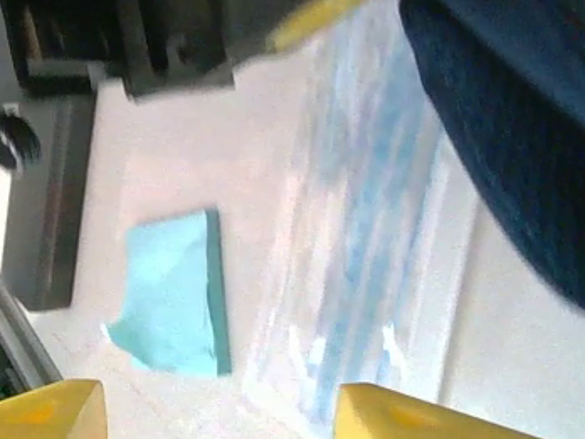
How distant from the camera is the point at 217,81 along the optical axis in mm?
129

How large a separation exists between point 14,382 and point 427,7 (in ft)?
1.50

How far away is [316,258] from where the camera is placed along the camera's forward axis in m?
0.27

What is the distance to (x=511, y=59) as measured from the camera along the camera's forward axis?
5.08 inches

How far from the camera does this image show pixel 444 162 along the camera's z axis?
222 mm

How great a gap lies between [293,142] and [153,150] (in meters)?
0.11

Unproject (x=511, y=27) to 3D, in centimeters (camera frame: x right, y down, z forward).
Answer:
(4.0, -3.6, 12.6)

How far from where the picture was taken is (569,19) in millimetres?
118

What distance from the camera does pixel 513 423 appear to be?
20.7 centimetres

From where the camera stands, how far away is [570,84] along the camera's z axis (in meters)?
0.12

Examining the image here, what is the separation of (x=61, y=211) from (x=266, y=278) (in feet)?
0.61

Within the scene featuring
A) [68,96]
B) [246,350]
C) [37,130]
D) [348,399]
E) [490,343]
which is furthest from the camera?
[37,130]

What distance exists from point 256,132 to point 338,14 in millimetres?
156

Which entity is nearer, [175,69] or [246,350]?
[175,69]

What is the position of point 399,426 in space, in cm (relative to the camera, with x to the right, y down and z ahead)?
(1.2, 2.4, 8.0)

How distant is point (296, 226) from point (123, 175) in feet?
0.49

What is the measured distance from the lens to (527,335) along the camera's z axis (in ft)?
0.67

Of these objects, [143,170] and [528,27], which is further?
[143,170]

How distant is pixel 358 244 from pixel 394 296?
2.3 cm

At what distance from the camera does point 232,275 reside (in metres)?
0.30

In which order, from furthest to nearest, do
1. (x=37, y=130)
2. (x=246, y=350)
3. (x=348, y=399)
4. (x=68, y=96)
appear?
1. (x=37, y=130)
2. (x=246, y=350)
3. (x=68, y=96)
4. (x=348, y=399)

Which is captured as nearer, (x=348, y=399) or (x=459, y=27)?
(x=348, y=399)

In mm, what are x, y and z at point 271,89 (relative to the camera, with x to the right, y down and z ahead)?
(-9, -56, 284)
